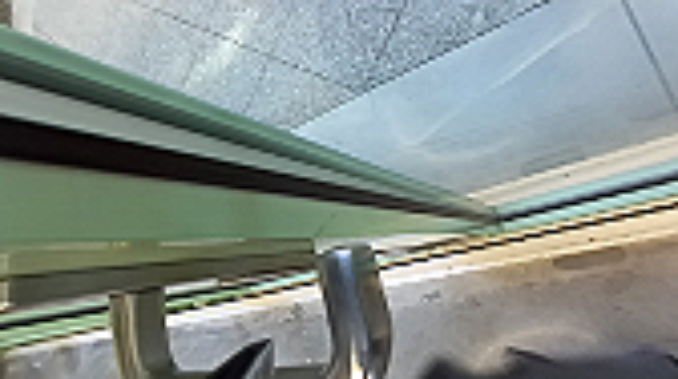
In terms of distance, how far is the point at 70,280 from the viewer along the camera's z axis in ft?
0.620

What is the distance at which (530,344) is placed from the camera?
1.001m

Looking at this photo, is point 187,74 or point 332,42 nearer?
point 332,42

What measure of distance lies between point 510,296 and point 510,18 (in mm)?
805

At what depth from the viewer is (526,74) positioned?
101.4 cm

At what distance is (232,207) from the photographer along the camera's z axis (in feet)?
0.577

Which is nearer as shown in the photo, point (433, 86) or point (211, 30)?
point (433, 86)

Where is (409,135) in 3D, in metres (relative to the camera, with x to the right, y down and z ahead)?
(0.232, -0.178, 1.183)

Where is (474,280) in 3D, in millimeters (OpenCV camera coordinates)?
(414, 277, 1110)

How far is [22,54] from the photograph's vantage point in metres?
0.113

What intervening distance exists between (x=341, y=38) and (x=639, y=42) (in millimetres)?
817

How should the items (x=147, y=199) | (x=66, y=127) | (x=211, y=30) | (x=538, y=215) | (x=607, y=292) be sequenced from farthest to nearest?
(x=211, y=30)
(x=607, y=292)
(x=538, y=215)
(x=147, y=199)
(x=66, y=127)

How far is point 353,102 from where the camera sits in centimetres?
129.5

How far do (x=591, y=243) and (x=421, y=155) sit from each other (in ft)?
1.691

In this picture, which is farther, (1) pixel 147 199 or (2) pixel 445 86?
(2) pixel 445 86

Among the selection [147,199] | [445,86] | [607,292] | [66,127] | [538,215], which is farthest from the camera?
[445,86]

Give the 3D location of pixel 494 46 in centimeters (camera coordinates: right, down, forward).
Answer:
(45.6, -41.9, 106.1)

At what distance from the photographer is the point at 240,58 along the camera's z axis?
50.83 inches

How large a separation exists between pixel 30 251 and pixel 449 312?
116.8 centimetres

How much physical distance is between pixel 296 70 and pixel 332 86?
0.452 ft

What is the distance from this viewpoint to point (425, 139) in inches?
45.50

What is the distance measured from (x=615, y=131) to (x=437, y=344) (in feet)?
2.561

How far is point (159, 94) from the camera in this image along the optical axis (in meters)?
0.150
